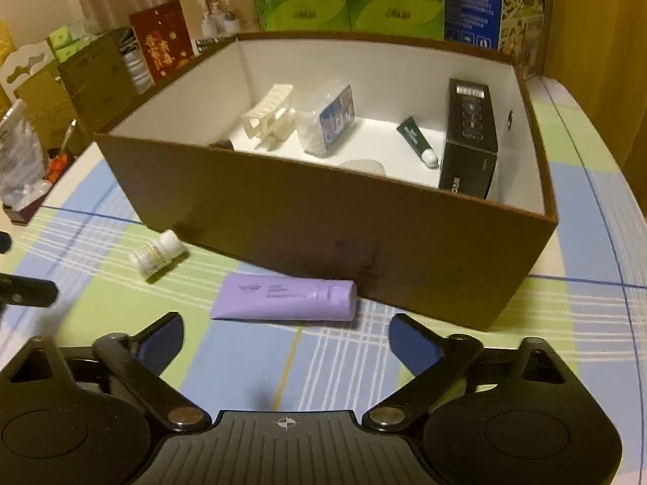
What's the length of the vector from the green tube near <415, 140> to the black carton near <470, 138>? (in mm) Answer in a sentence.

A straight line from the green tube near <415, 140> to the black carton near <470, 138> would be 116 mm long.

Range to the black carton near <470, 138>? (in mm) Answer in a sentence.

The distance between the lens and the black carton near <470, 138> is 234 mm.

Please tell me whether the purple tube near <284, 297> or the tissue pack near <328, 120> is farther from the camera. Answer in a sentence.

Of the purple tube near <284, 297> and the tissue pack near <328, 120>, the camera is farther from the tissue pack.

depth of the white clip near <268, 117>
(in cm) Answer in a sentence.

Along the camera's viewing axis, the white clip near <268, 117> is 36.9 cm out.

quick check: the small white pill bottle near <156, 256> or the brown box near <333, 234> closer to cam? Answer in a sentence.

Weighing the small white pill bottle near <156, 256> against the brown box near <333, 234> for camera distance, the nearer is the brown box.

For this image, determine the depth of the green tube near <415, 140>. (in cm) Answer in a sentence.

The camera sees the green tube near <415, 140> at a depth of 34.6 cm.

